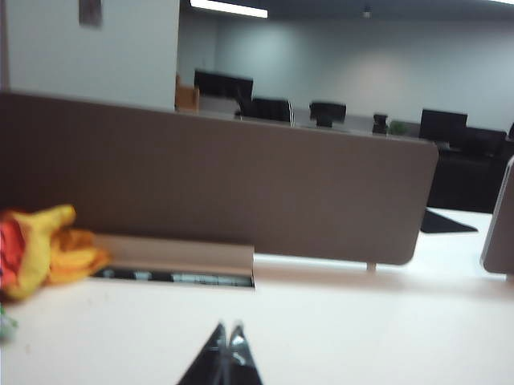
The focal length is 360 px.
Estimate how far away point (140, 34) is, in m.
2.268
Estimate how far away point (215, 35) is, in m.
4.646
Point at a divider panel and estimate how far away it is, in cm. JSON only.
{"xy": [218, 188], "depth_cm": 84.7}
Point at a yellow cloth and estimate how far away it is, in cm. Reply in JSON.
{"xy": [48, 249], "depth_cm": 71.3}
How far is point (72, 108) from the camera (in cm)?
76.1
